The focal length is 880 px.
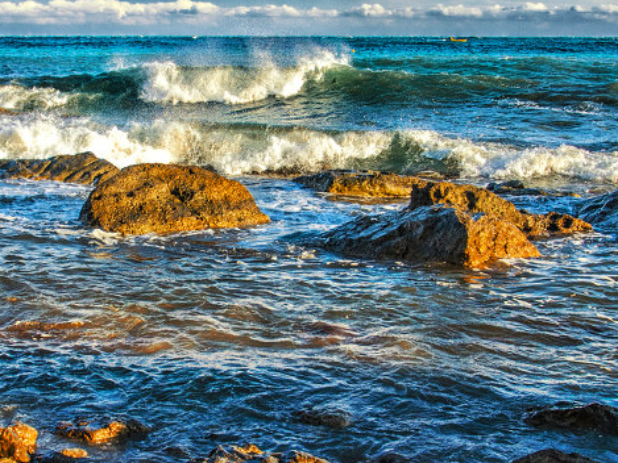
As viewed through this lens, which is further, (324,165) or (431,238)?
(324,165)

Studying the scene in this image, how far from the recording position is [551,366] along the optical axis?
5.16 m

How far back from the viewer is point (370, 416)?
4302 mm

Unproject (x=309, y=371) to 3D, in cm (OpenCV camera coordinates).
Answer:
(-1, 77, 486)

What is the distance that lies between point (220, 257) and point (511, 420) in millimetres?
3544

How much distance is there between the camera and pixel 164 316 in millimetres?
5710

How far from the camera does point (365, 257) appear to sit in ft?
24.9

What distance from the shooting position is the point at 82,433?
386cm

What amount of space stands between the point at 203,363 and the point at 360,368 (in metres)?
0.87

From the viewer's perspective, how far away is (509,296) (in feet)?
21.5

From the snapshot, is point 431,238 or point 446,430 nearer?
point 446,430

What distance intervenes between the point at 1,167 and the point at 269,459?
382 inches

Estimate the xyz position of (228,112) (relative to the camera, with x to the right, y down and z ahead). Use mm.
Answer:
(-1992, -2917, 21401)

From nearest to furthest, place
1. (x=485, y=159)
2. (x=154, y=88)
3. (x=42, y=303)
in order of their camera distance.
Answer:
(x=42, y=303)
(x=485, y=159)
(x=154, y=88)

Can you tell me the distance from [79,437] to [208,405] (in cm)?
73

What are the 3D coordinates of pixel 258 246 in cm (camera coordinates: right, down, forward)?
(-46, 14, 790)

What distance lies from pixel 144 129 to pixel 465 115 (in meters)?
7.86

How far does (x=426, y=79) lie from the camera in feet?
82.4

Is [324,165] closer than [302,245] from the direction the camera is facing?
No

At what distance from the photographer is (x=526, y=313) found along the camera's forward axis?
6158 millimetres

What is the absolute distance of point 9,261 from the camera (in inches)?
270

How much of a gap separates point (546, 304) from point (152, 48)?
57.2 m

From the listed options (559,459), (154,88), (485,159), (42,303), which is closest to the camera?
(559,459)
